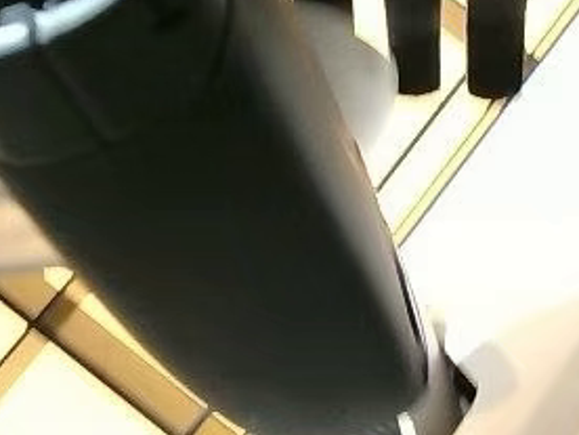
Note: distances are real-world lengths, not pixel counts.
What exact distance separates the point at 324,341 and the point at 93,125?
0.04 metres

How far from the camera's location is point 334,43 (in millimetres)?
138

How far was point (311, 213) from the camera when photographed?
6.7cm

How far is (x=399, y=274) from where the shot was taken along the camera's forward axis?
90mm

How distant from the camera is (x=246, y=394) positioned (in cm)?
8.8

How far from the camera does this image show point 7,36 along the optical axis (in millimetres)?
48

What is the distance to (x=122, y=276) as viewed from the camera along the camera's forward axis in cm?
6.8

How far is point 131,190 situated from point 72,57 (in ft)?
0.05

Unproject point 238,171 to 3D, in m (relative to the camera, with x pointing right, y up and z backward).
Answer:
(-0.005, 0.004, -0.060)

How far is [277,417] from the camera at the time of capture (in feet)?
0.30

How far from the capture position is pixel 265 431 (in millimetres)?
97

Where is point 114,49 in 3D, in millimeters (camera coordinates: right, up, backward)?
(-13, 13, -49)

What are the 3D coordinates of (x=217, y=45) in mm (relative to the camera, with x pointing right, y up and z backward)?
(-6, 14, -52)

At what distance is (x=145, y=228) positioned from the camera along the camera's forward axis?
2.47 inches
